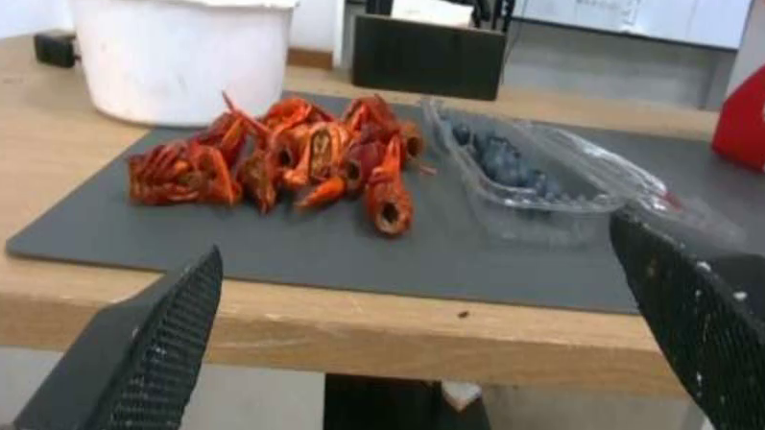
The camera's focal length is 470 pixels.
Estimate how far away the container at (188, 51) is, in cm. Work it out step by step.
Physical size: about 18.5 cm
Opposite edges: (79, 45), (285, 58)
Size in the image = sqrt((285 - 79)^2 + (58 - 45)^2) = 206 px
Depth = focal length * physical size / size in the image = 470 * 18.5 / 206 = 42.2 cm
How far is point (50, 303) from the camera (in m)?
0.21
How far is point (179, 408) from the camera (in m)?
0.10
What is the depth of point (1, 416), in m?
1.07
